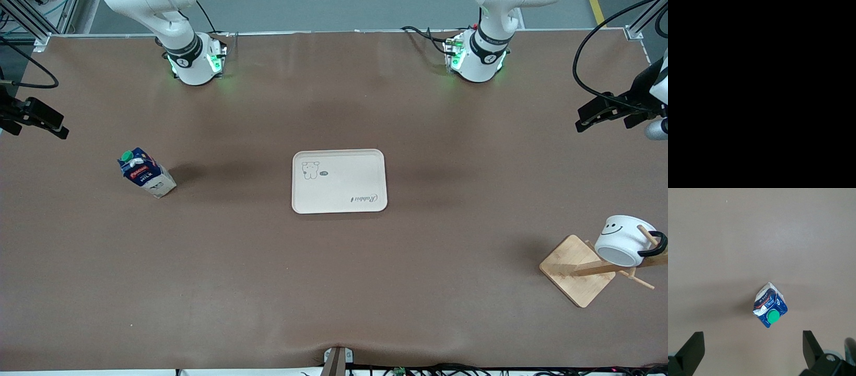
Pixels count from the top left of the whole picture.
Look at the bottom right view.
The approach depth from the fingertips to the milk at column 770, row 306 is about 26.0cm.
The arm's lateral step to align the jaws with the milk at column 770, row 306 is 2.9cm right.
